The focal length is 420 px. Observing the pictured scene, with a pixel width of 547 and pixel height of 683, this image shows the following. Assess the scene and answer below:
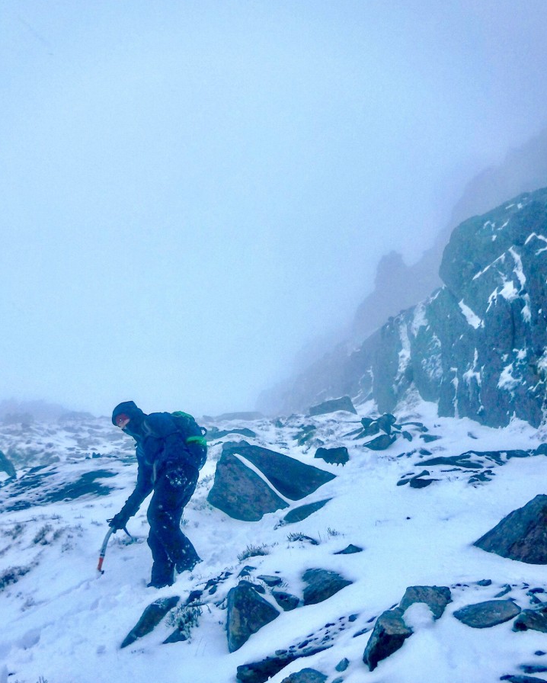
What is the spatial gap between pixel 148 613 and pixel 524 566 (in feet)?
17.5

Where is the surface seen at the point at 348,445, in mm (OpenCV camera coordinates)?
(4120, 5756, 23525)

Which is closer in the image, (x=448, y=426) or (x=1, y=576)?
(x=1, y=576)

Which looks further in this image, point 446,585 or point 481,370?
point 481,370

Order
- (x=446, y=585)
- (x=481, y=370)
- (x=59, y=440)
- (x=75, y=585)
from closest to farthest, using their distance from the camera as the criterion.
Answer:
1. (x=446, y=585)
2. (x=75, y=585)
3. (x=481, y=370)
4. (x=59, y=440)

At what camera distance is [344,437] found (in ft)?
89.9

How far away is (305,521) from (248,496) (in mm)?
2694

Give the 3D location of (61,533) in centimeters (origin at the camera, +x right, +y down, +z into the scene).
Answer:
(-536, 484, 1058)

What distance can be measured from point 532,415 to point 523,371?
9.04 feet

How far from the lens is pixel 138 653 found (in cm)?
539

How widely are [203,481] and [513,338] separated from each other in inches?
804

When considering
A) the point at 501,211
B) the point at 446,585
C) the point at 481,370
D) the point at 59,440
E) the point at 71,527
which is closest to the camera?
the point at 446,585

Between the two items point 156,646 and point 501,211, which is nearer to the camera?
point 156,646

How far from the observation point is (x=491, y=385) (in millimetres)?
26843

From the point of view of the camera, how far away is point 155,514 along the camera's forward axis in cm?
846

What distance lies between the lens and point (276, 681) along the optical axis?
408 centimetres

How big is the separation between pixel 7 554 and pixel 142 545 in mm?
3197

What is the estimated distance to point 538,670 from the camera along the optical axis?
10.1ft

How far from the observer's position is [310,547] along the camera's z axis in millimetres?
8257

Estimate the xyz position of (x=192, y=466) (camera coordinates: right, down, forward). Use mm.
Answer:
(-1736, 2675, 8995)

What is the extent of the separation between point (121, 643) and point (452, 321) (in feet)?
115

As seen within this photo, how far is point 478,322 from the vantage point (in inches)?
1233

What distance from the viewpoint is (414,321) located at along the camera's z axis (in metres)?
47.8
